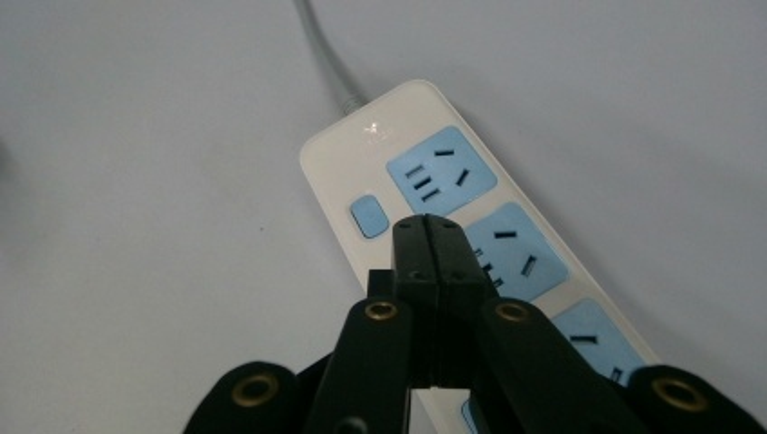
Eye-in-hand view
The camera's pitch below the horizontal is 64°.
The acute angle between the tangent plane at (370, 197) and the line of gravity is 89°.
